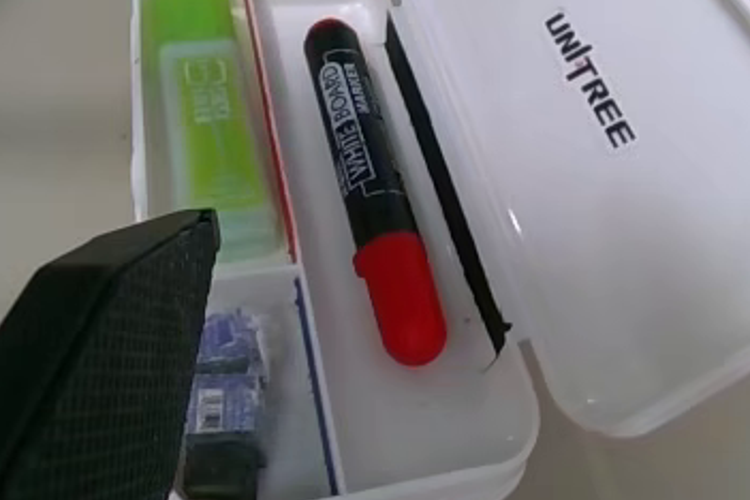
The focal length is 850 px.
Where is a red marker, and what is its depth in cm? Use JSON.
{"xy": [364, 193], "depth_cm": 23.8}
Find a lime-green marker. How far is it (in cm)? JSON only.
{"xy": [208, 105], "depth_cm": 24.3}
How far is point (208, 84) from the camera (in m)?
0.248
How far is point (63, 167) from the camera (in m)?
0.255
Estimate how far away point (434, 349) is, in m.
0.212
